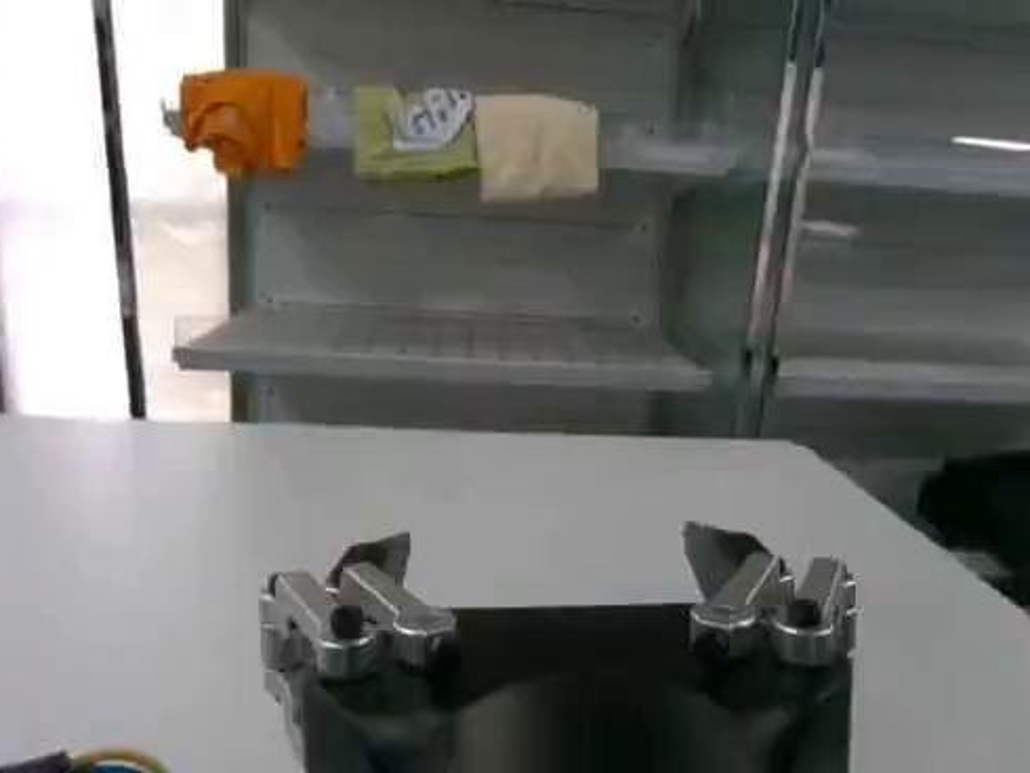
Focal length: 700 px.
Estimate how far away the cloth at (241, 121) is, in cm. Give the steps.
Actual span ≈ 18.1 cm
Endpoints: (183, 121), (305, 121)
Span in the image = 305 − 183 = 122 px
Depth = focal length × actual span ÷ span in the image = 700 × 18.1 ÷ 122 = 103.9 cm
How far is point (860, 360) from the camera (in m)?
1.388
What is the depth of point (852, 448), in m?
1.638
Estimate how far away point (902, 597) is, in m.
0.406
